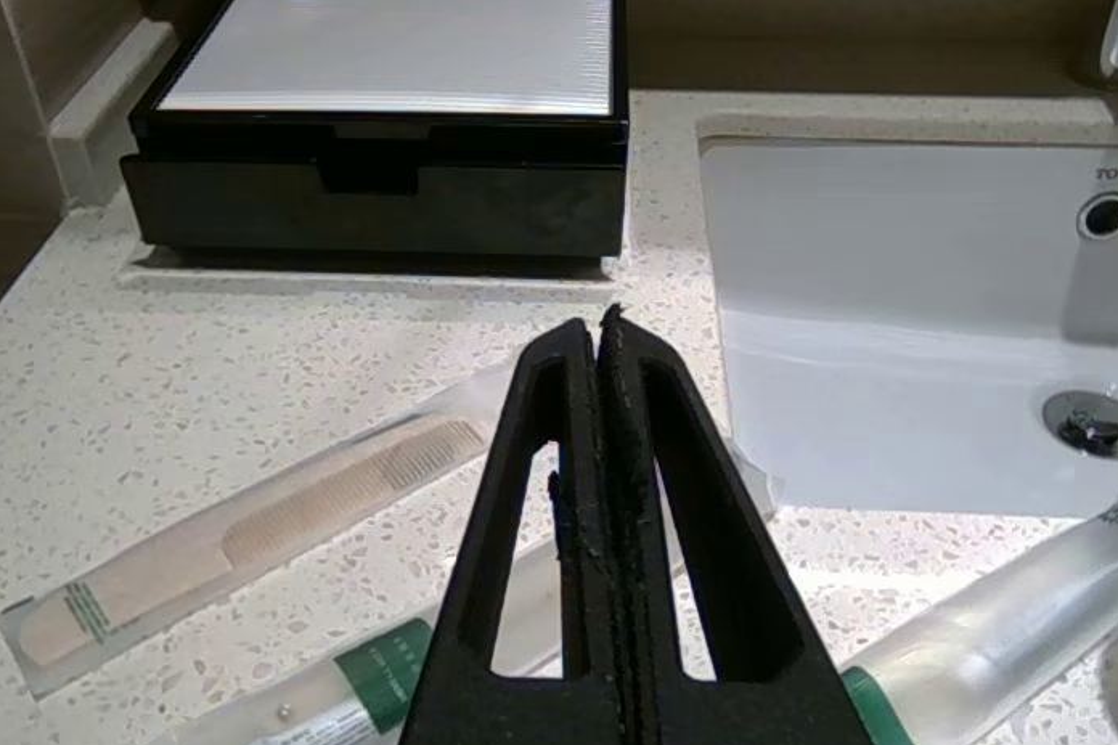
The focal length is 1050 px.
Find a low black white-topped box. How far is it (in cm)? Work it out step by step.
Pixel: (384, 119)
Opposite edges: (143, 97), (625, 97)
Span in pixels = 625 - 143 = 482 px
Real span: about 20.9 cm
Distance = focal length * real span / span in pixels = 1050 * 20.9 / 482 = 45.5 cm
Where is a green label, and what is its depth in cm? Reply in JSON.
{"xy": [384, 665], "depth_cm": 29.8}
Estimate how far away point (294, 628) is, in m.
0.329
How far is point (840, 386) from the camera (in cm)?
61.3
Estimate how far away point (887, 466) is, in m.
0.567
